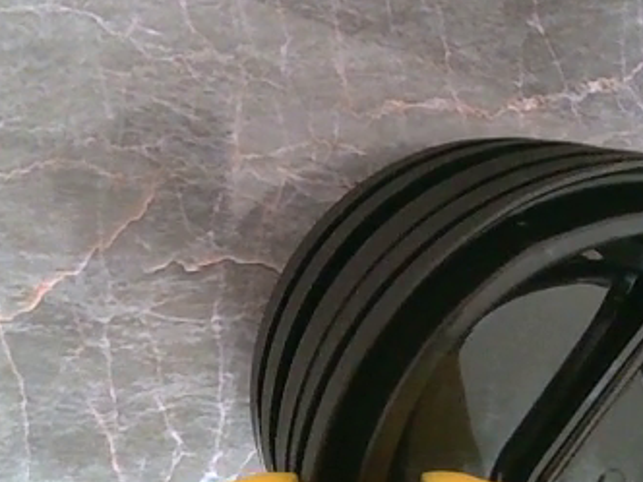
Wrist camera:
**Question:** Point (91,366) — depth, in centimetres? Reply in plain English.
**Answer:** Point (91,366) sits 14.6cm from the camera.

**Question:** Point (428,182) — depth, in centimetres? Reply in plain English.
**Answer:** The camera sees point (428,182) at a depth of 11.5cm.

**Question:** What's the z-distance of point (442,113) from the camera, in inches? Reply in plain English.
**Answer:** Point (442,113) lies at roughly 6.1in from the camera.

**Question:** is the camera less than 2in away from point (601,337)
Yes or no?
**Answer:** no

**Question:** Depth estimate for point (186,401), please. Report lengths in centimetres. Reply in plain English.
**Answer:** Point (186,401) lies at roughly 15.0cm from the camera.

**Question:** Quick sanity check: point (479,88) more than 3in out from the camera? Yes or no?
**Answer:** yes

